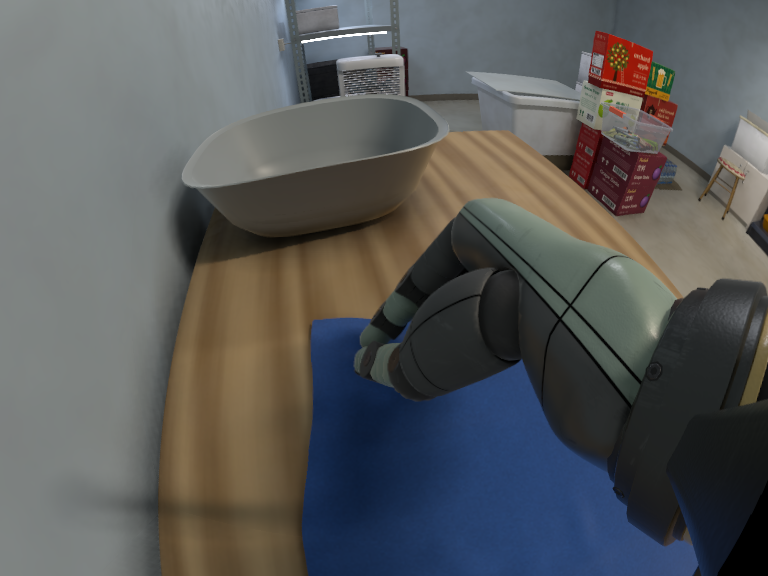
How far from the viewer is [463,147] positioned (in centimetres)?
49.7

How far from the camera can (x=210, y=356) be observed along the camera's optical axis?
0.25 m

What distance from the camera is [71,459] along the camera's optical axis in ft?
0.36

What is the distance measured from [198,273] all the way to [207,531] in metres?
0.26

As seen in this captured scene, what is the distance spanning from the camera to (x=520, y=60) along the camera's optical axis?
9.495 feet

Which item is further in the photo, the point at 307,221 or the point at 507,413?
the point at 307,221

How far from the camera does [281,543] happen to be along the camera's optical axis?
151mm

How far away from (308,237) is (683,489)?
1.175 ft

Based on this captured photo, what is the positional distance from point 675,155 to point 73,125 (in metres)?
4.55

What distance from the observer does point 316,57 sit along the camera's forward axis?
2.60m

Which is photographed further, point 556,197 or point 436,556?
point 556,197

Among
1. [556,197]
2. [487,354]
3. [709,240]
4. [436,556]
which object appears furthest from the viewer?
[709,240]

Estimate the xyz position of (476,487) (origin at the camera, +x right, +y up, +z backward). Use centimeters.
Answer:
(5.8, -12.4, -16.9)

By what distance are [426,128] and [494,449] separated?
0.34 metres

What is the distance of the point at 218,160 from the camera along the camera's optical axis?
0.36m

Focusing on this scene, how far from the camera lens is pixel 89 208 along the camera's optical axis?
17.0 centimetres

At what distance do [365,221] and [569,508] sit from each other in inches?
12.85

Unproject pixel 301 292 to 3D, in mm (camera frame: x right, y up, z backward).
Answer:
(-77, -4, -293)

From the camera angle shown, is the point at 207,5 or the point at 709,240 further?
the point at 709,240

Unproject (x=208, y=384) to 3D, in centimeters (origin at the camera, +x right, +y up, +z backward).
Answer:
(-14.4, -7.9, -23.0)

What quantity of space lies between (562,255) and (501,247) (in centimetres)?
2.6

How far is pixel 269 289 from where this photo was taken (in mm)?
298

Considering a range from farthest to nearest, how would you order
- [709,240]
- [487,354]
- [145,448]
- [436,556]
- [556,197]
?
[709,240]
[556,197]
[145,448]
[436,556]
[487,354]
